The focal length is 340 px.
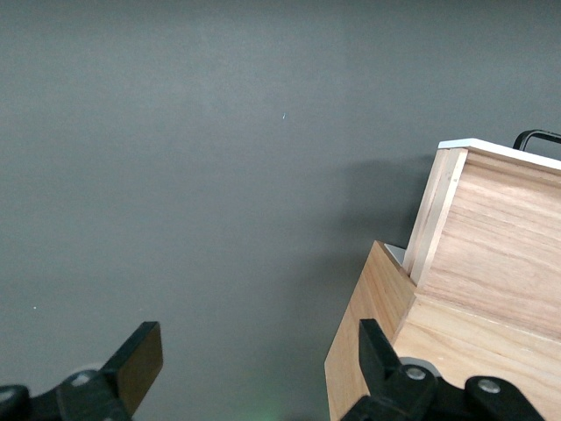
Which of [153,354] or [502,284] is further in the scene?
[502,284]

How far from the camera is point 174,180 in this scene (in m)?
0.57

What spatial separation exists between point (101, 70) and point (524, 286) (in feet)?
2.29

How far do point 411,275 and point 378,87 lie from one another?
0.29 m

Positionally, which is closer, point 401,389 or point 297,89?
point 401,389

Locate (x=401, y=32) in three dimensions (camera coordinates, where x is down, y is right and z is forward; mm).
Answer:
(-271, 176, 501)

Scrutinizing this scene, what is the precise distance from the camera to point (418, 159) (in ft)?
1.78

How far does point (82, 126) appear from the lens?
55.6 cm

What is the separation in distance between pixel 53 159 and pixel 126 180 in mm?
130

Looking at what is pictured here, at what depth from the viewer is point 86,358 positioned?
66.1cm

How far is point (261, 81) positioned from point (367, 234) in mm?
303

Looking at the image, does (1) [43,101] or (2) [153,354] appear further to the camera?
(1) [43,101]

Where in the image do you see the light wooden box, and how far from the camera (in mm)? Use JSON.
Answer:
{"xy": [472, 299], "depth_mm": 463}

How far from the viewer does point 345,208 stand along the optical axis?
1.859 ft

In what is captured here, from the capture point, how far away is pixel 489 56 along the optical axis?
19.78 inches

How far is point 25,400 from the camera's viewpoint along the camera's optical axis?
99 millimetres

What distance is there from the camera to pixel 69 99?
546 mm

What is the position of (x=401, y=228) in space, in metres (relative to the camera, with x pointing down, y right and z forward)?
(0.024, 0.198, 0.569)
